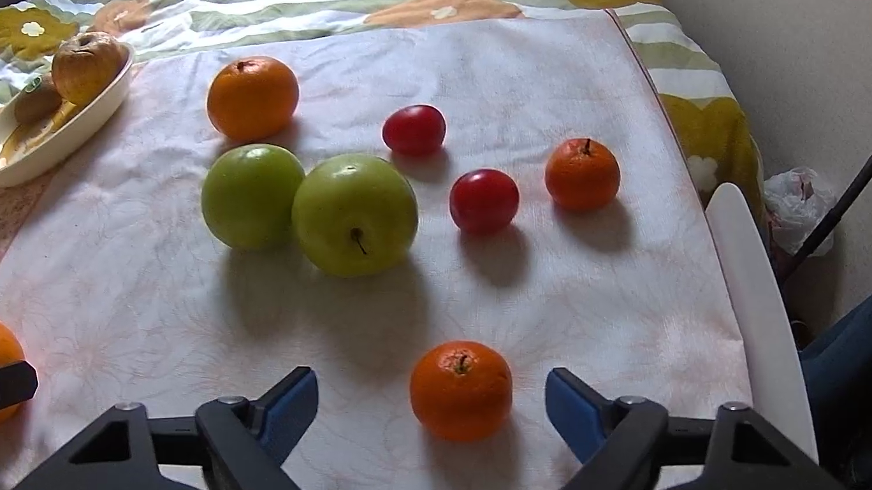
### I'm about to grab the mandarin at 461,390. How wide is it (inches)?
1.4 in

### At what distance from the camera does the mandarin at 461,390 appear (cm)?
15.7 cm

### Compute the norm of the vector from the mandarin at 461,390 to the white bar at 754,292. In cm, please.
13.4 cm

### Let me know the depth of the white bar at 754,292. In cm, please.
17.0 cm

